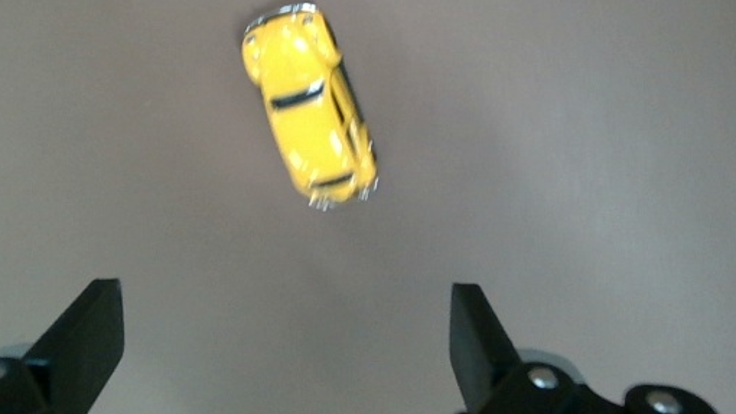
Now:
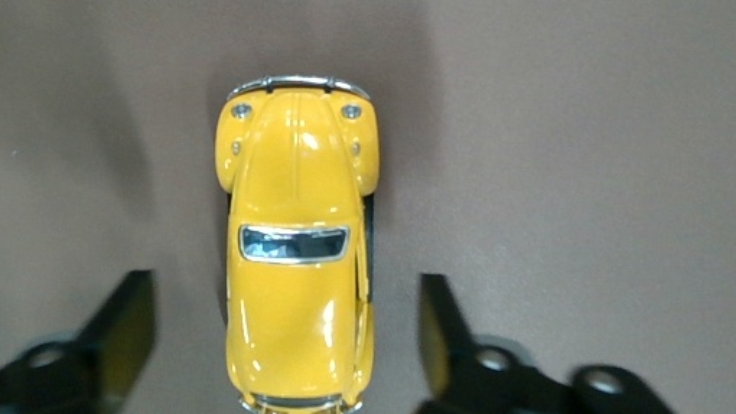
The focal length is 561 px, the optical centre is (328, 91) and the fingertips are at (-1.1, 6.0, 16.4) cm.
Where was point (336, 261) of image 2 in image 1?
[323, 101]
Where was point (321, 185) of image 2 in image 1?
[303, 65]
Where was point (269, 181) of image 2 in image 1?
[276, 72]
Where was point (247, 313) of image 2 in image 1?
[291, 148]
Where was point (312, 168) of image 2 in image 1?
[296, 57]
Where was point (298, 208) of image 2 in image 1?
[295, 81]
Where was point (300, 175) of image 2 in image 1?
[292, 63]
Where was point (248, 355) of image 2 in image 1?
[304, 175]
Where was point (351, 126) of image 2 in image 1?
[310, 27]
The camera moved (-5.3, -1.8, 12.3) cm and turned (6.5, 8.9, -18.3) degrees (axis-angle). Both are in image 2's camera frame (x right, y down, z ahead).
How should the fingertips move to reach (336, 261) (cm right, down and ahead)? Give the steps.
In image 1: (323, 101)
Lens distortion: small
Without the rotation = (323, 101) rotated by (-6.5, -8.9, 18.3) degrees = (223, 149)
Shift in x = 223 - 336 = -113 px
Pixels from centre = 223 - 328 = -105 px
Depth = (focal length * move right - pixels from centre * move ahead) / shift = (561 * (-5.3) - (-105) * 12.3) / (-113) = (-2973.3 - (-1291.5)) / (-113) = -1681.8 / (-113) = 14.9 cm
Right of the camera = (x - centre x) * depth / focal length = (336 - 328) * 14.9 / 561 = 0.2 cm
Down from the camera = (y - centre y) * depth / focal length = (261 - 91) * 14.9 / 561 = 4.5 cm
From the fingertips = (right, down, depth) - fingertips = (0.2, 4.5, 14.9) - (-1.1, 6.0, 16.4) = (1.3, -1.5, -1.5) cm
Between the fingers? maybe
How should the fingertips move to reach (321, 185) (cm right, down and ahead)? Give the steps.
In image 1: (303, 65)
Lens distortion: small
Without the rotation = (303, 65) rotated by (-6.5, -8.9, 18.3) degrees = (215, 107)
Shift in x = 215 - 321 = -106 px
Pixels from centre = 215 - 328 = -113 px
Depth = (focal length * move right - pixels from centre * move ahead) / shift = (561 * (-5.3) - (-113) * 12.3) / (-106) = (-2973.3 - (-1389.9)) / (-106) = -1583.4 / (-106) = 14.9 cm
Right of the camera = (x - centre x) * depth / focal length = (321 - 328) * 14.9 / 561 = -0.2 cm
Down from the camera = (y - centre y) * depth / focal length = (185 - 91) * 14.9 / 561 = 2.5 cm
From the fingertips = (right, down, depth) - fingertips = (-0.2, 2.5, 14.9) - (-1.1, 6.0, 16.4) = (0.9, -3.5, -1.5) cm
Between the fingers? no
